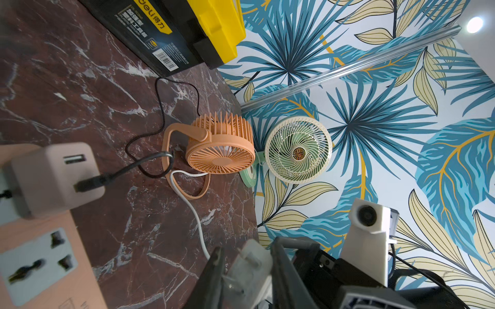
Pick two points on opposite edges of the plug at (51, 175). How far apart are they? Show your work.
Real size ≈ 3.8 cm
Edges: (43, 148), (63, 210)
Size in the image = √((63 − 43)² + (210 − 148)²) = 65 px
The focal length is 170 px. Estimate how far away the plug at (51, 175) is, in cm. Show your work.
Distance from the camera = focal length × real size ÷ size in the image = 170 × 3.8 ÷ 65 = 9.9 cm
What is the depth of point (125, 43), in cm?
26.9
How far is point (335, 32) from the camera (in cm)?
67.5
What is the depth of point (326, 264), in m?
0.207
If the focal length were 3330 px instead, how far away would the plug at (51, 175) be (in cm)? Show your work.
Distance from the camera = focal length × real size ÷ size in the image = 3330 × 3.8 ÷ 65 = 194.7 cm
